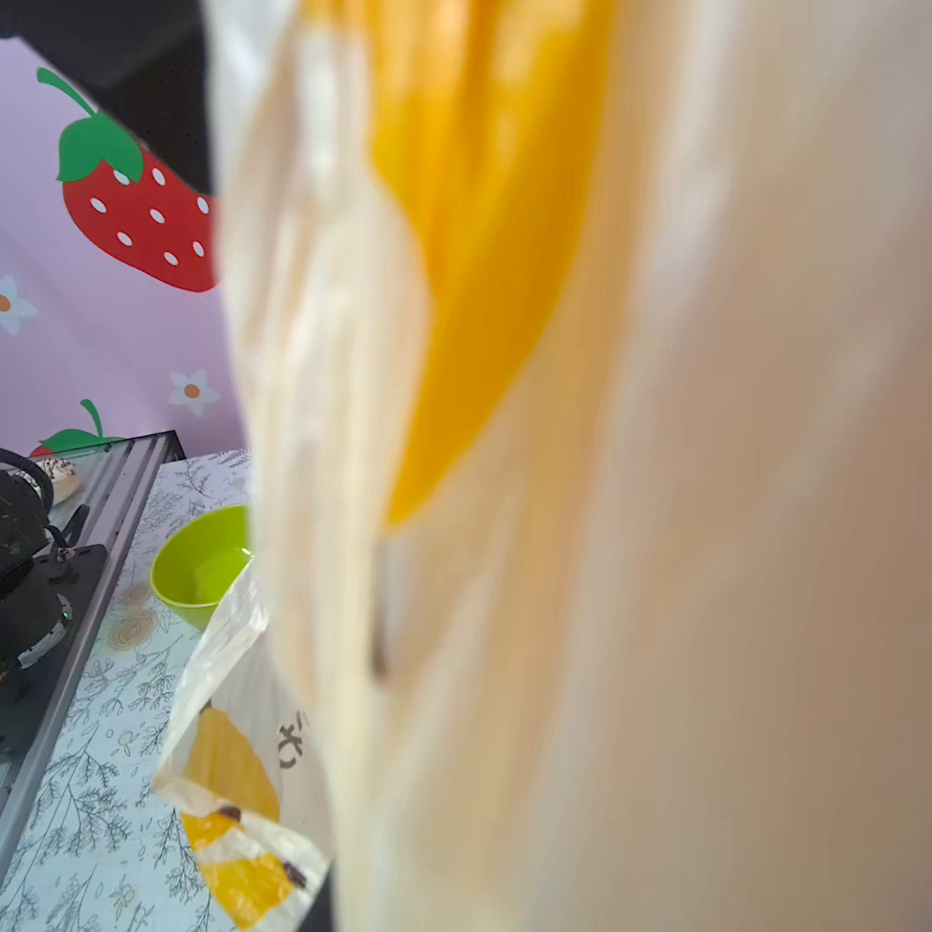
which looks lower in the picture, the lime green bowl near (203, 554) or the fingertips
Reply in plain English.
The fingertips are lower in the picture.
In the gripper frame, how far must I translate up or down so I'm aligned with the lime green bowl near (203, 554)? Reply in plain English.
The TCP, moving up or down in the end effector's frame to center on the lime green bowl near (203, 554), needs to go 7.8 inches down.
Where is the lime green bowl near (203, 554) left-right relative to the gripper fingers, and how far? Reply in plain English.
I need to move sideways to line up with the lime green bowl near (203, 554), and the move is 7.6 inches left.
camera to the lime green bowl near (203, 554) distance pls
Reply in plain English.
The photo places the lime green bowl near (203, 554) at a depth of 18.3 inches.
